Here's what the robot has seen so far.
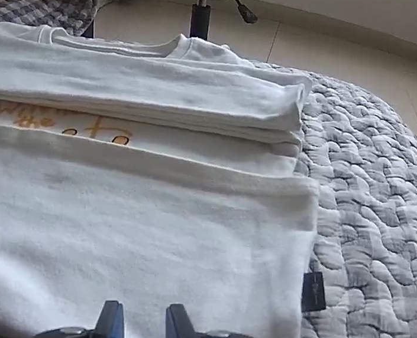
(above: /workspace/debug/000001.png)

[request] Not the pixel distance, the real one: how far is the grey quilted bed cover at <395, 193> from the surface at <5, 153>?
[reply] 26.5 cm
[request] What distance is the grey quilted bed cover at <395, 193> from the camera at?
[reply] 29.6 cm
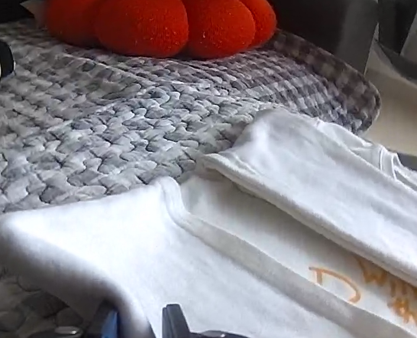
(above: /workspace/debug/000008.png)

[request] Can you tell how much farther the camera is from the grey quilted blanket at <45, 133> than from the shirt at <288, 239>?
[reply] 7.7 cm
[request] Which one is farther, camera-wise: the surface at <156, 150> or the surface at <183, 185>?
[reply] the surface at <156, 150>
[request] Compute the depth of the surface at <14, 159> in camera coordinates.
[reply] 29.6 cm
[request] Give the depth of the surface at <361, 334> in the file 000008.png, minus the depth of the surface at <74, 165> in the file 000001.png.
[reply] -5.5 cm
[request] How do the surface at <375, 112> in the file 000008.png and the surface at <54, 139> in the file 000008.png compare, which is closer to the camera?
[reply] the surface at <54, 139> in the file 000008.png
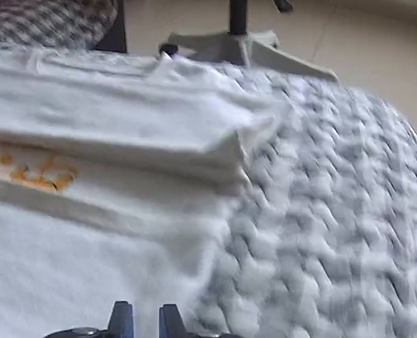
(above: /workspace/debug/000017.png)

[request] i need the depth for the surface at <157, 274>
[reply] 21.9 cm
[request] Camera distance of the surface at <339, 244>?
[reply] 25.7 cm
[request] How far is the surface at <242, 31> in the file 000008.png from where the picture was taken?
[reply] 61.1 cm
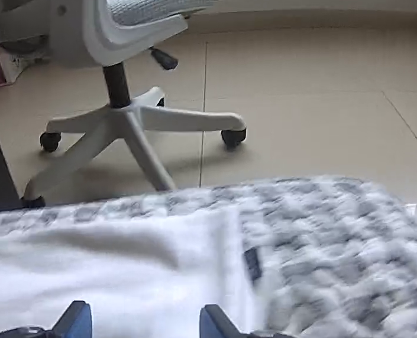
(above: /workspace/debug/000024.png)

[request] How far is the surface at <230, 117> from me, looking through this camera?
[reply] 108.7 cm
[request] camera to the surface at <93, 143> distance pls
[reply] 99.6 cm
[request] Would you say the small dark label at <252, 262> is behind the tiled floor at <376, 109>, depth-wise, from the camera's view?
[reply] no
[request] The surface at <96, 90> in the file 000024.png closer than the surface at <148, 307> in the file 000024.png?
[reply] no
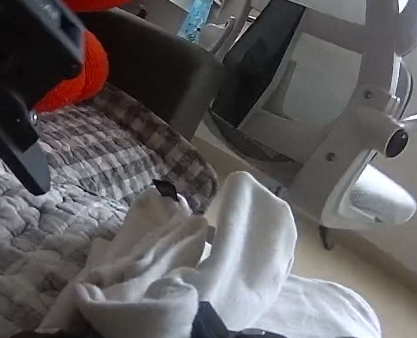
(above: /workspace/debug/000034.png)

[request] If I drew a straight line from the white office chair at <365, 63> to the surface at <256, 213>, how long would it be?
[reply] 59.5 cm
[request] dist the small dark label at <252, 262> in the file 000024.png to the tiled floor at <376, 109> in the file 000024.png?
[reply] 118.6 cm
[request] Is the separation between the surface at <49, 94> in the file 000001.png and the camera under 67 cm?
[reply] yes
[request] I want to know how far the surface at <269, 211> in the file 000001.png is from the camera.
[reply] 23.2 cm
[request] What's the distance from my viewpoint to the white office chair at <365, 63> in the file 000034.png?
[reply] 69.4 cm
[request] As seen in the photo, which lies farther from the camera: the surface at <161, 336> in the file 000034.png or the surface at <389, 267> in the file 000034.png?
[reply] the surface at <389, 267> in the file 000034.png
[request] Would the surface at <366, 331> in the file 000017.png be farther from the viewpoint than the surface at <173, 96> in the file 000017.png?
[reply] no
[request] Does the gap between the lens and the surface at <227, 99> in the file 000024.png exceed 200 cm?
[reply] no
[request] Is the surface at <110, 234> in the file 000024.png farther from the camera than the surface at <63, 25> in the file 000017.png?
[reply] no
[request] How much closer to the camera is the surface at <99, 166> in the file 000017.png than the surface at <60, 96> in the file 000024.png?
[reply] 127.1 cm
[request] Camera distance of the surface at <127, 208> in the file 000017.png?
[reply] 26.1 cm
